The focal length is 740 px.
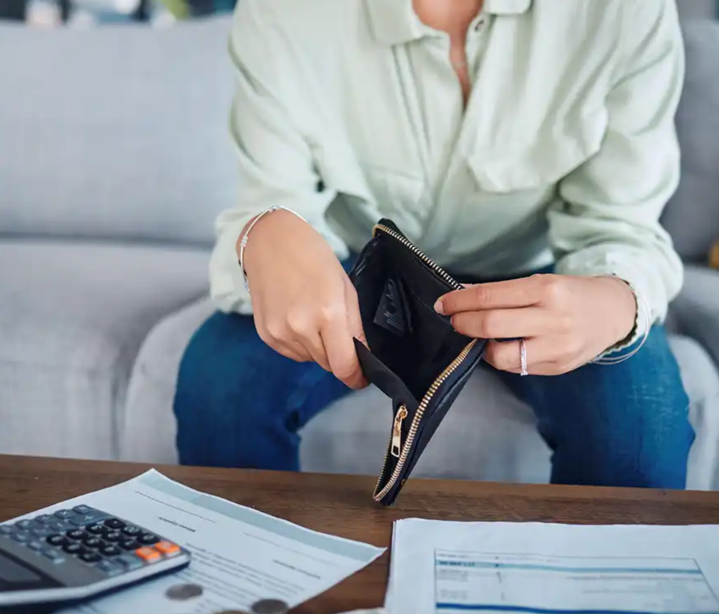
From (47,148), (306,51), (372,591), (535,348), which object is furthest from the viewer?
(47,148)

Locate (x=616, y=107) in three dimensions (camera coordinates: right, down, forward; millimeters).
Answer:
(273, -213, 790)

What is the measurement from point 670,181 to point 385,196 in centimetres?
32

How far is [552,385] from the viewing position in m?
0.72

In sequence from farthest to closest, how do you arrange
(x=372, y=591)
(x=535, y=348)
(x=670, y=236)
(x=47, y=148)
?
(x=47, y=148) → (x=670, y=236) → (x=535, y=348) → (x=372, y=591)

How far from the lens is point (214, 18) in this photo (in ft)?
4.94

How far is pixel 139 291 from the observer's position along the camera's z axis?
1060 millimetres

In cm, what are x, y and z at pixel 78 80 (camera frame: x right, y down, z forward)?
(-53, -42, 140)

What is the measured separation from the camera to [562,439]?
0.70 m

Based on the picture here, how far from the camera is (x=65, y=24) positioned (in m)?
2.11

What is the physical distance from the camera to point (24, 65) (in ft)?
4.60

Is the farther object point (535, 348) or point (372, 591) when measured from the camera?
point (535, 348)

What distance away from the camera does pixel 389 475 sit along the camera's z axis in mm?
522

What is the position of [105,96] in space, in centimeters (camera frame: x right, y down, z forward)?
(-47, -39, 139)

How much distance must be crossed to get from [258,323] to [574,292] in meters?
0.26

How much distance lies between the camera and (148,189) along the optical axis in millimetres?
1382

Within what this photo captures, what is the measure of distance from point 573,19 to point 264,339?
48cm

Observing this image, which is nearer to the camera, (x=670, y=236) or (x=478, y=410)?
(x=478, y=410)

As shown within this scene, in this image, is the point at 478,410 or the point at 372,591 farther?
the point at 478,410

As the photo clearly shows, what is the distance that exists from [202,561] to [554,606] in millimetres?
208

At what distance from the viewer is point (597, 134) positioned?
2.57 ft

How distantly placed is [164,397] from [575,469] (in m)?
0.47

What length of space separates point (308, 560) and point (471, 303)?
0.68ft
